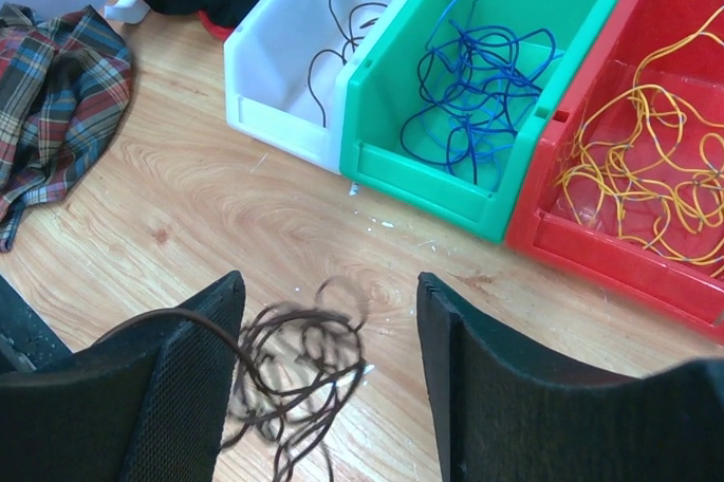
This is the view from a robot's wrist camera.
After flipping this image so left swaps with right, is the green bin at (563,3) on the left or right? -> left
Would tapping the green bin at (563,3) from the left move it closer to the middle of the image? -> no
